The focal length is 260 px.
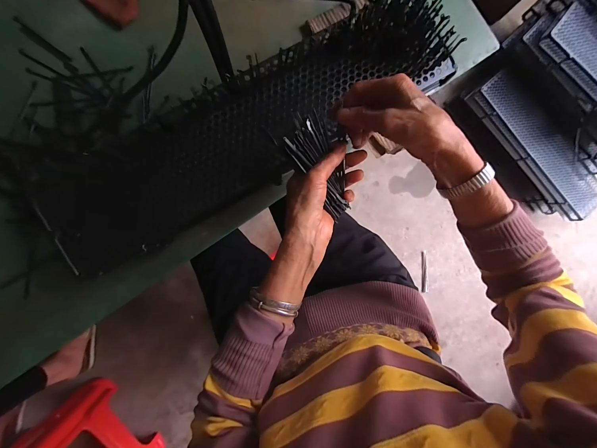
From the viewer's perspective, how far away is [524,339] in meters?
0.262

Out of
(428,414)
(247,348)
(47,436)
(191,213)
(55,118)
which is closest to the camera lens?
(428,414)

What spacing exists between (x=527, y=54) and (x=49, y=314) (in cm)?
141.2

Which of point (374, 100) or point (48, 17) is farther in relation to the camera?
point (48, 17)

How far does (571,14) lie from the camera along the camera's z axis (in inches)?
30.03

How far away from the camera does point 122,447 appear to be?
0.866m

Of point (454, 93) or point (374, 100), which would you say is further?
point (454, 93)

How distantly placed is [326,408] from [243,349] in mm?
103

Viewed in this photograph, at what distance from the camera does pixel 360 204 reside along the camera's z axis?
3.522ft

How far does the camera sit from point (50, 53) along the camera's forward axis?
0.408 m

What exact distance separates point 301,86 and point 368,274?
325 mm

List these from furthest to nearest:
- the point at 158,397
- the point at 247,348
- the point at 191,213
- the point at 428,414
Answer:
the point at 158,397 > the point at 191,213 > the point at 247,348 > the point at 428,414

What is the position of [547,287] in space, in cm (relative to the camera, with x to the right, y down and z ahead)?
(27.1, 6.8, 28.7)

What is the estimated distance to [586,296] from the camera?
45.20 inches

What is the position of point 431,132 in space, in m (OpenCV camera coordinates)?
(0.135, -0.093, 0.269)

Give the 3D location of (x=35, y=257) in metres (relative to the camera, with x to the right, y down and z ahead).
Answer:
(-0.408, 0.051, 0.409)

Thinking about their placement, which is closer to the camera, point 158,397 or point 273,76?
point 273,76

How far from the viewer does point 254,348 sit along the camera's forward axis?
29.1 centimetres

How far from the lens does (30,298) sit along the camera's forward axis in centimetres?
40.6

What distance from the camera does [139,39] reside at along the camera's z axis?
0.429 metres

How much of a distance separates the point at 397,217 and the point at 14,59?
109.7cm

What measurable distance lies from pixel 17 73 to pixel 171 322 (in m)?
0.841

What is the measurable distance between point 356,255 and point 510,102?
914 mm
